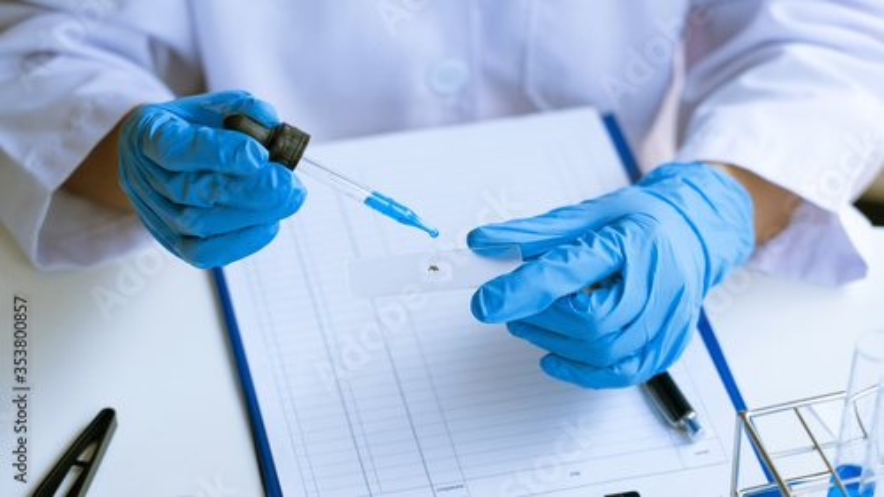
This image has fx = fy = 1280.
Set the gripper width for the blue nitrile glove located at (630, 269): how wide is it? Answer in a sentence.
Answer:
Side to side, the width of the blue nitrile glove located at (630, 269) is about 3.4 inches.
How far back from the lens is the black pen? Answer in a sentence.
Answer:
Relative to the camera, the black pen sits at a depth of 24.0 inches.
